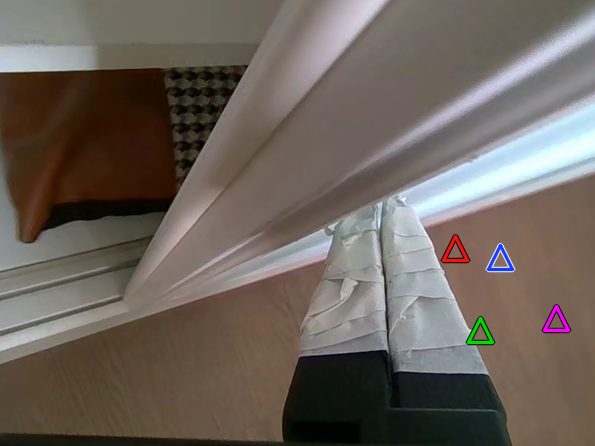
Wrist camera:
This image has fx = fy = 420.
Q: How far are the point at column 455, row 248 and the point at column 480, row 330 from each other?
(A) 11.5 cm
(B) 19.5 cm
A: B
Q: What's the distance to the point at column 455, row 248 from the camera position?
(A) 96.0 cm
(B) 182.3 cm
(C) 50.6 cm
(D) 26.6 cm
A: A
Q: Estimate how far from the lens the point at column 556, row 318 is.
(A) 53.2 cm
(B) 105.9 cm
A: B
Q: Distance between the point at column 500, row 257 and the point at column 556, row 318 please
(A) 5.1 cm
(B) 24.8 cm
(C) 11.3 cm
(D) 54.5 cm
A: B
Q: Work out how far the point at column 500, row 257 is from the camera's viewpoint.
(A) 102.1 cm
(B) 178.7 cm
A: A
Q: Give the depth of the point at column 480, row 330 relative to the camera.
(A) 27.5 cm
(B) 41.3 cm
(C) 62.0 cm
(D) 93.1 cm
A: D
